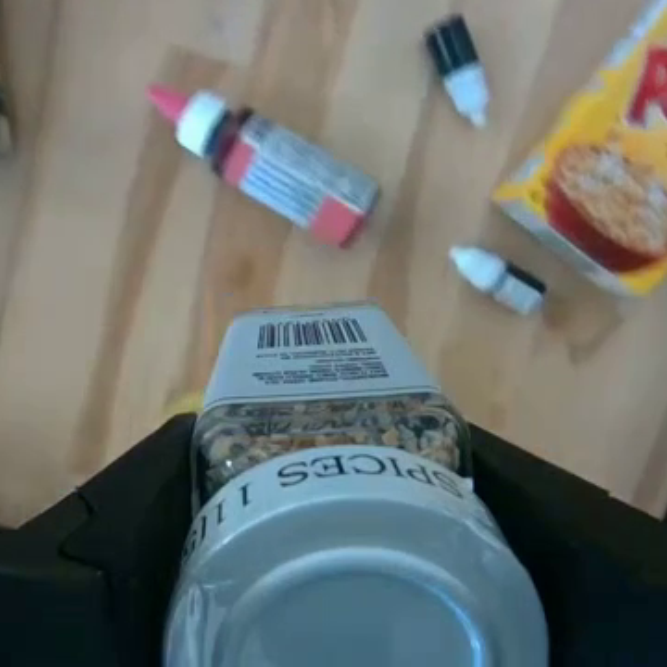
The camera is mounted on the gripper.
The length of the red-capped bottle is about 5 inches.
